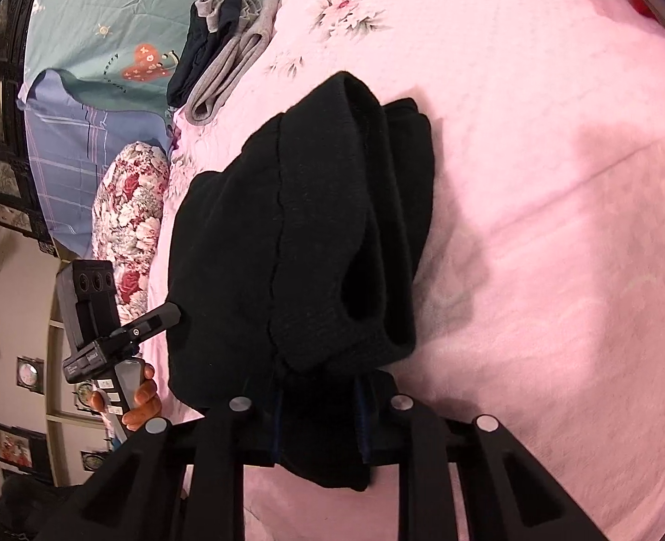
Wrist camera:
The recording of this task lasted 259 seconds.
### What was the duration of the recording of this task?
The recording of this task lasted 259 seconds.

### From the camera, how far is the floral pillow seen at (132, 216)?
The depth is 60.7 cm.

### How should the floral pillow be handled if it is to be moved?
The floral pillow should be grasped firmly by an edge or corner and lifted gently so that its cover is not strained.

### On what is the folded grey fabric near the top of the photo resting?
The folded grey fabric is resting on the pink bedspread.

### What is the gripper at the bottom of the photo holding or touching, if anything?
A folded black garment

